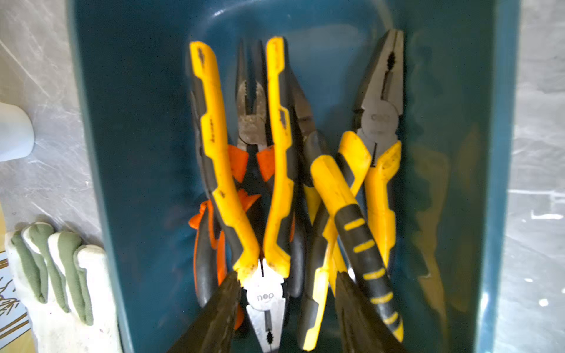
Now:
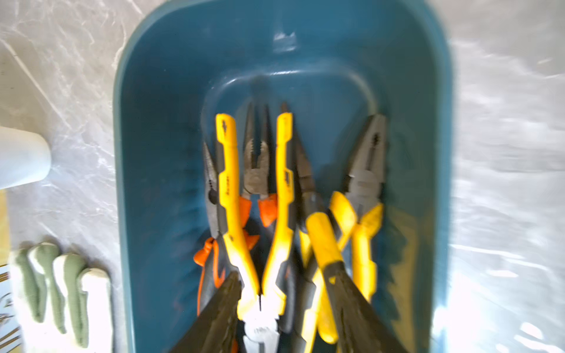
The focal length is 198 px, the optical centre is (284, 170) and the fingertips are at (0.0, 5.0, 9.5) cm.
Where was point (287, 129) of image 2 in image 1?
[278, 57]
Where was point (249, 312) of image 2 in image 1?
[251, 279]
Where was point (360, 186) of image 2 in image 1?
[374, 120]
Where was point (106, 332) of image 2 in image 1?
[108, 309]
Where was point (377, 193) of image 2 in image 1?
[396, 128]
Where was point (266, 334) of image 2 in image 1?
[271, 300]
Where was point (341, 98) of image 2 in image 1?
[347, 20]
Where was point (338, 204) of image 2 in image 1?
[348, 144]
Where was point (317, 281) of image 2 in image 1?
[328, 234]
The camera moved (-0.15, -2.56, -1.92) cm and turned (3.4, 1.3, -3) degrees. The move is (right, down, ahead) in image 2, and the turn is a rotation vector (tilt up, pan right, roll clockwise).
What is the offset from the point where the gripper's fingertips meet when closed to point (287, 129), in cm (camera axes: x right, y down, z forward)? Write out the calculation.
Match in image 1: (278, 57)
Lens distortion: small
With the camera's turn undone = (278, 57) rotated by (-3.4, -1.3, 3) degrees = (279, 72)
Shift in y = 72 - 129 = -57 px
Pixels from centre = 72 - 170 = -98 px
Depth = (focal length · move down - pixels from centre · move ahead) / shift = (198 · (-2.56) - (-98) · (-1.92)) / (-57) = (-506.88 - 188.16) / (-57) = -695.04 / (-57) = 12.2 cm
Right of the camera = (x - centre x) · depth / focal length = (287 - 284) · 12.2 / 198 = 0.2 cm
Down from the camera = (y - centre y) · depth / focal length = (129 - 170) · 12.2 / 198 = -2.5 cm
From the fingertips = (right, down, depth) - fingertips = (0.2, -2.5, 12.2) - (0.0, 5.0, 9.5) = (0.2, -7.5, 2.7) cm
If I closed now, would that point be between the fingertips? no
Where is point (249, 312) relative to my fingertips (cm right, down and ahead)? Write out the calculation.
Match in image 1: (251, 279)
Lens distortion: small, but non-square pixels can throw off triangulation
Estimated depth ≈ 12.5 cm
Right of the camera ≈ -2.2 cm
Down from the camera ≈ 8.4 cm
From the fingertips = (right, down, depth) - fingertips = (-2.2, 8.4, 12.5) - (0.0, 5.0, 9.5) = (-2.2, 3.4, 3.0) cm
If I closed now, would that point be between the fingertips? no
